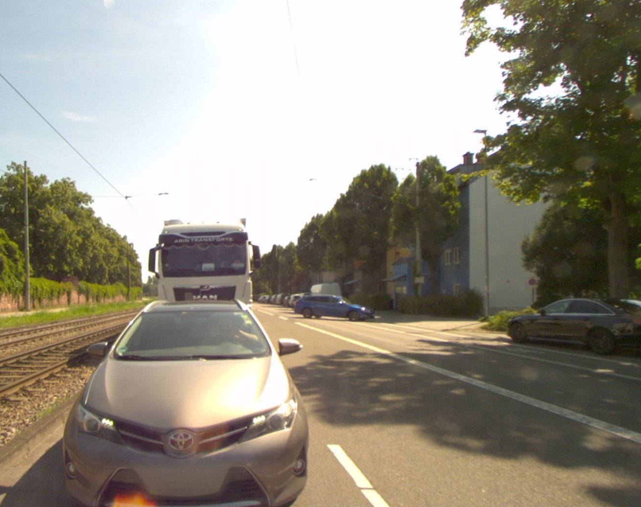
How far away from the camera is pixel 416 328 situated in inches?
904

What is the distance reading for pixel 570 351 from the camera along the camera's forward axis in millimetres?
14639

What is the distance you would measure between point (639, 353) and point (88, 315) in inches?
1047

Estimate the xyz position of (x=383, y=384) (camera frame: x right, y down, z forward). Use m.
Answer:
(1.01, 2.29, 8.01)

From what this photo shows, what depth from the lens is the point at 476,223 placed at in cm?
3475

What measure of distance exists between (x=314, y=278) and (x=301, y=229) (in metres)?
13.8

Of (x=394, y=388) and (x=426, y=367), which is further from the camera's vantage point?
(x=426, y=367)

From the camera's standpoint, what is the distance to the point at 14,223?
47.7 m

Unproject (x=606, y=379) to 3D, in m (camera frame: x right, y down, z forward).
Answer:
(5.20, 2.46, 9.77)

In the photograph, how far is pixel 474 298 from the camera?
33.5 m

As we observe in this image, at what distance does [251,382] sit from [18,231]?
49877mm

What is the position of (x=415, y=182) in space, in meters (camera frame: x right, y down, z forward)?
(6.13, -4.94, 34.92)

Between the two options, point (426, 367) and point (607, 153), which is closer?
point (426, 367)

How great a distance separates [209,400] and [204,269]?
8.35m

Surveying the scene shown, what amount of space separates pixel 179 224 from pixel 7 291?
23.1m

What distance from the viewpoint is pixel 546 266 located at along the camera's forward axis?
2425 cm

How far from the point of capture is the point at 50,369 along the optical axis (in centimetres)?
876

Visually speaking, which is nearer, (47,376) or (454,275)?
(47,376)

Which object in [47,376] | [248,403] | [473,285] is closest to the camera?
[248,403]

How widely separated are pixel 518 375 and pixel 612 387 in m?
1.37

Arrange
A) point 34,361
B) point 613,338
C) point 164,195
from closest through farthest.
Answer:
point 34,361
point 613,338
point 164,195

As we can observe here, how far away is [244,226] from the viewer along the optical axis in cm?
1415

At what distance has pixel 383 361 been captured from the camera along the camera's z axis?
10631mm
